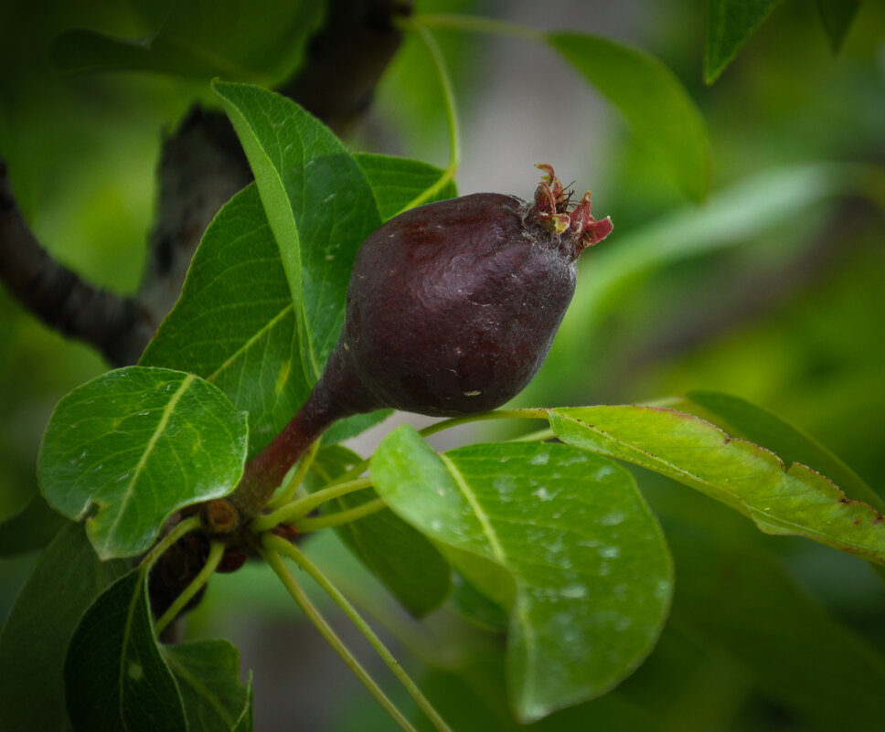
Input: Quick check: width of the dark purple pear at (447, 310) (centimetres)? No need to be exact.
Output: 3 centimetres
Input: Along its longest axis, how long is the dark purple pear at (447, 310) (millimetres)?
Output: 58 millimetres
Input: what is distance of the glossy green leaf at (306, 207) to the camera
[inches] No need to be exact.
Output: 7 inches
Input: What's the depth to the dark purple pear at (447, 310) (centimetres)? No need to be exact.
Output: 17 centimetres
